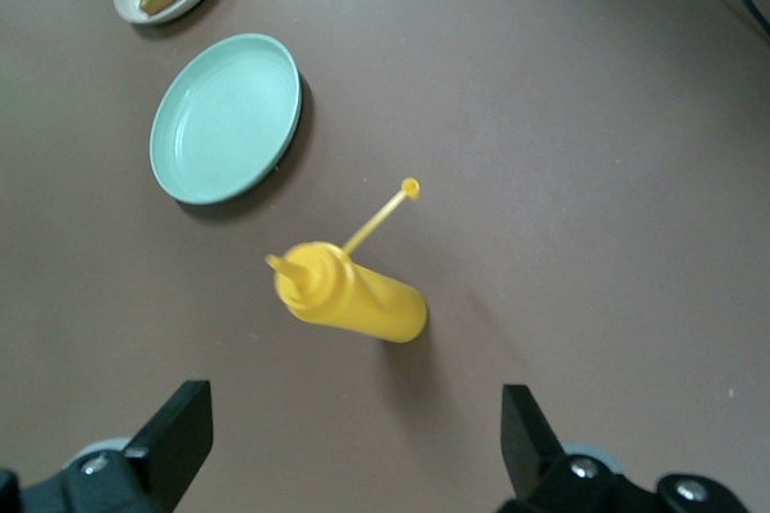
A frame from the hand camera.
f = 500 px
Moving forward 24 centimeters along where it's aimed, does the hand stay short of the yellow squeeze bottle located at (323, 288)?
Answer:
No
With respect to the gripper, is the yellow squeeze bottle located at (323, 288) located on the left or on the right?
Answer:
Going by the photo, left.
